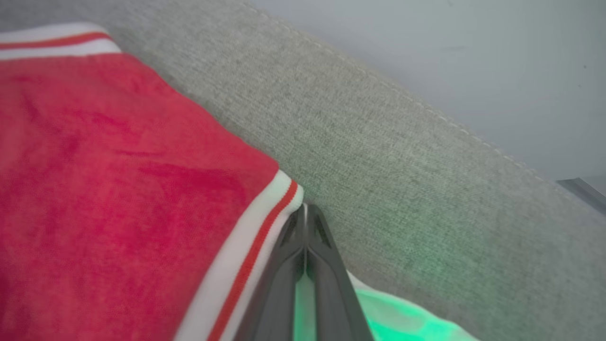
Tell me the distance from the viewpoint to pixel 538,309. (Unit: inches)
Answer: about 3.7in
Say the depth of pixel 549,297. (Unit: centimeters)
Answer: about 9.5cm
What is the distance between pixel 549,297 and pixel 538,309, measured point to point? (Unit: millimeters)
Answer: about 8mm
